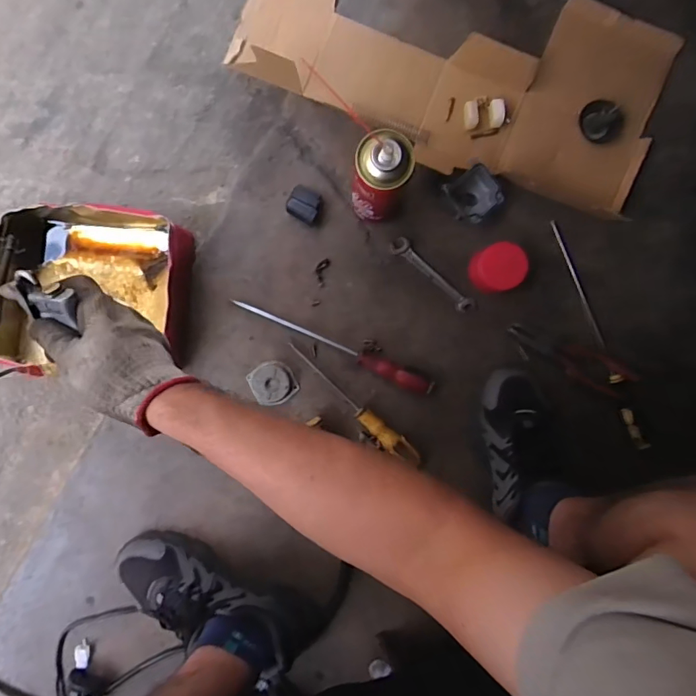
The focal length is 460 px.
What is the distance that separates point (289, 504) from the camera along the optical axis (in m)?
0.344

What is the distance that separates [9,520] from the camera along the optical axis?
0.687 m

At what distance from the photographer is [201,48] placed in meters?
0.692

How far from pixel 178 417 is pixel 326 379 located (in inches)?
13.41

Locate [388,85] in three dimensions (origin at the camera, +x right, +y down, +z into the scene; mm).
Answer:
(58, -372, 653)

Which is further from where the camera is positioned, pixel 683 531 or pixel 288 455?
pixel 288 455

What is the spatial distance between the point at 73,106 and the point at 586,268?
821 millimetres

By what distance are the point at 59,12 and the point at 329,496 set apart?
85.6cm

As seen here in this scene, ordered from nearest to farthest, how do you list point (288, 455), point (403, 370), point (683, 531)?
point (683, 531), point (288, 455), point (403, 370)

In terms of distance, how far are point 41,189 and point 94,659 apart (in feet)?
2.355

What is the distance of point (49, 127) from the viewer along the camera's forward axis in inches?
27.96

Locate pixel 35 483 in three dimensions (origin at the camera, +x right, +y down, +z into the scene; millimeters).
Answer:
(-470, 203, 694)

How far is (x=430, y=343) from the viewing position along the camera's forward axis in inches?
26.96

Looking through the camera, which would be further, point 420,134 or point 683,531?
point 420,134

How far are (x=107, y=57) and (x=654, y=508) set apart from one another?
88.5 centimetres

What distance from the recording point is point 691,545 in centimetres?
25.4

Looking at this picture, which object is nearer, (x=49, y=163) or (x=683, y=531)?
(x=683, y=531)

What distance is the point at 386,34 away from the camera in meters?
0.642

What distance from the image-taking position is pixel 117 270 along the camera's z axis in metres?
0.680

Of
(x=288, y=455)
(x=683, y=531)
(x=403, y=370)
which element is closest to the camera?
(x=683, y=531)

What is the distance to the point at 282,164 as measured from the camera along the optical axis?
2.160 feet

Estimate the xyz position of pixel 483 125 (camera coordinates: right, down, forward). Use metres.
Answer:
(0.195, -0.321, 0.665)

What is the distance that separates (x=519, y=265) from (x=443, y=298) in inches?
4.55
